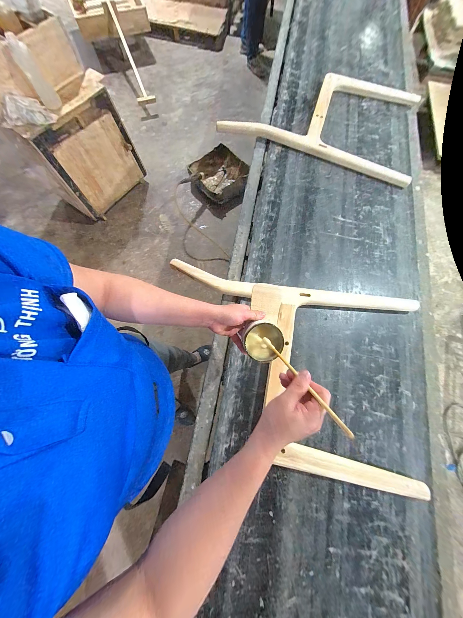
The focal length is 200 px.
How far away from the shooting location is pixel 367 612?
0.45 meters

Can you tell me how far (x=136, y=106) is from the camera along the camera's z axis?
1.71m

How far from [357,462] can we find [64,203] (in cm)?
217.3

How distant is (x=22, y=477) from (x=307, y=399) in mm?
293

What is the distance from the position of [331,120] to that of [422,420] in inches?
45.85

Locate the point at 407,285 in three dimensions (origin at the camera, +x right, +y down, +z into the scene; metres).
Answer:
(0.589, -0.080, 0.667)

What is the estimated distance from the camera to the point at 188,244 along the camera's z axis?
59.44 inches

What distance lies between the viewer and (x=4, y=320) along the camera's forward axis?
15.7 cm

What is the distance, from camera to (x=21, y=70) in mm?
817

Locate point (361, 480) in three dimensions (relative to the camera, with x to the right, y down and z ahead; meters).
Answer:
(0.318, 0.421, 0.490)

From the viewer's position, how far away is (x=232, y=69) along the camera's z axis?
74.91 inches

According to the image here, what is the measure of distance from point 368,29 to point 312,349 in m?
1.77

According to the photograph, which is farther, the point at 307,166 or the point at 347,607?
the point at 307,166

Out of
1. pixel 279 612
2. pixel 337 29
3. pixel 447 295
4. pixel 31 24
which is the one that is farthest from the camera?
pixel 447 295

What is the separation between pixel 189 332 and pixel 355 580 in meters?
1.12

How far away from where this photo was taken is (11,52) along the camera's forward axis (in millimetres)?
790

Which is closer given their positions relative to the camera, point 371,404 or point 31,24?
point 371,404

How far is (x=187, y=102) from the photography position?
6.106ft

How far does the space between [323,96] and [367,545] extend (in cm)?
156.4

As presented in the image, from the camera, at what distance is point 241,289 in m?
0.62

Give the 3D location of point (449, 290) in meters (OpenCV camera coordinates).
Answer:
(1.537, -0.127, 1.409)

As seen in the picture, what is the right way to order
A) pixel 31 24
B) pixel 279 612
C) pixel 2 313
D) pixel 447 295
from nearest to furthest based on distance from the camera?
1. pixel 2 313
2. pixel 279 612
3. pixel 31 24
4. pixel 447 295

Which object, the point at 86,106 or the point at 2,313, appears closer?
the point at 2,313
